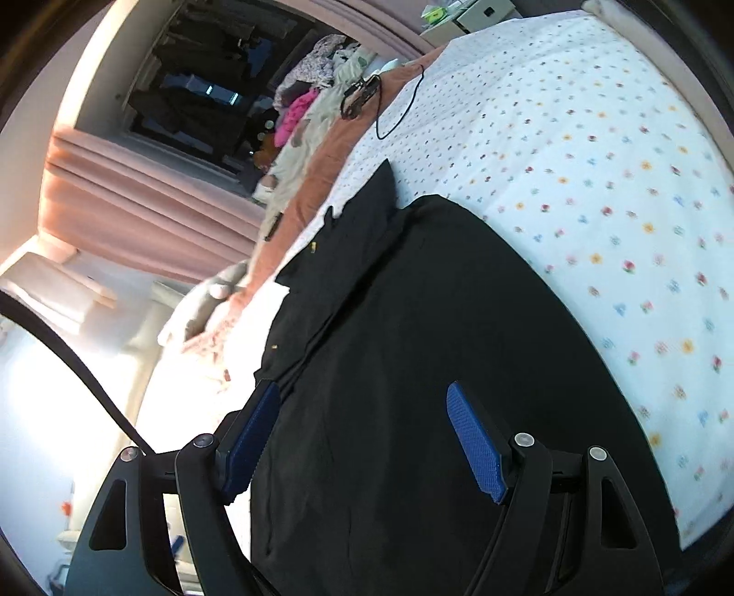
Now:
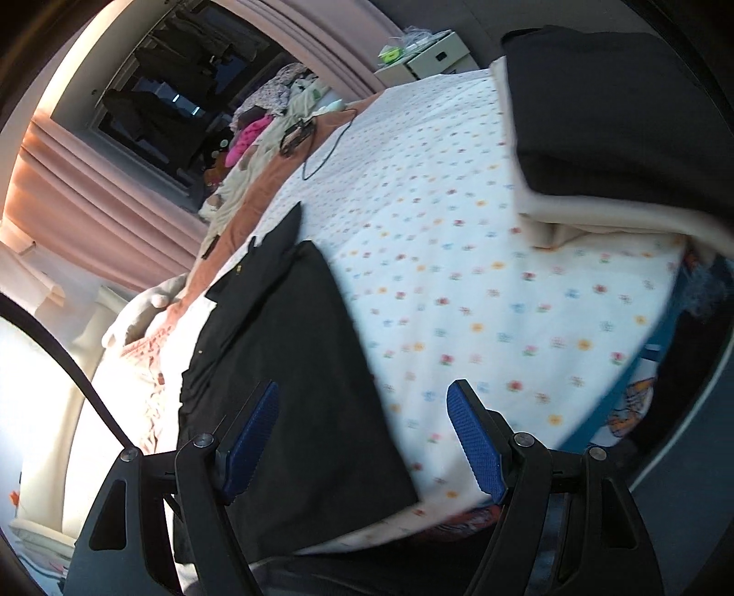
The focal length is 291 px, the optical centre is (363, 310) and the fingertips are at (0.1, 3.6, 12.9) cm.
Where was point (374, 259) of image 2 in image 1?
[557, 210]
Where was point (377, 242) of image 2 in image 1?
[553, 189]
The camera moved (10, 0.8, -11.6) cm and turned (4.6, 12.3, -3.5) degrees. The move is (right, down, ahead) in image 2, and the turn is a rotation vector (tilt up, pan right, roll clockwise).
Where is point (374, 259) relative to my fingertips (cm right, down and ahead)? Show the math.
In image 1: (557, 210)
Lens distortion: too large to triangulate
Depth by eye: about 32.3 cm
Right of the camera = (x - centre x) * depth / focal length = (374 - 363) * 32.3 / 291 = 1.2 cm
Down from the camera = (y - centre y) * depth / focal length = (259 - 310) * 32.3 / 291 = -5.7 cm
From the fingertips = (right, down, depth) - fingertips = (1.2, -5.7, 32.3) - (0.1, 3.6, 12.9) = (1.1, -9.3, 19.4) cm
Between the fingers? no
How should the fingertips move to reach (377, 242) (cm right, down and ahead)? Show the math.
In image 1: (553, 189)
Lens distortion: too large to triangulate
Depth by eye: about 33.2 cm
Right of the camera = (x - centre x) * depth / focal length = (377 - 363) * 33.2 / 291 = 1.6 cm
Down from the camera = (y - centre y) * depth / focal length = (242 - 310) * 33.2 / 291 = -7.8 cm
From the fingertips = (right, down, depth) - fingertips = (1.6, -7.8, 33.2) - (0.1, 3.6, 12.9) = (1.5, -11.4, 20.3) cm
Between the fingers? no
